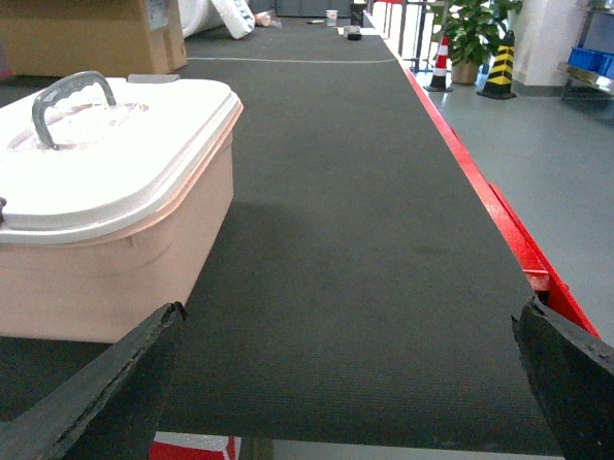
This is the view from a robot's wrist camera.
(1) Is the white lid inside 51 centimeters of the manipulator's finger tips?
Solution: Yes.
